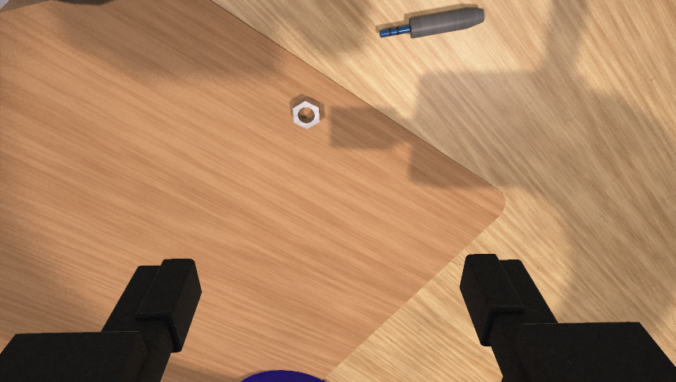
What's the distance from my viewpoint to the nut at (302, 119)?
21.0 cm

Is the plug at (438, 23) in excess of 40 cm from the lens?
no

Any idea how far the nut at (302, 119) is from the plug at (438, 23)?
7.8 cm

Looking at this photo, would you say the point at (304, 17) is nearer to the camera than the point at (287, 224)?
yes

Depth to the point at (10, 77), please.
20.2 cm

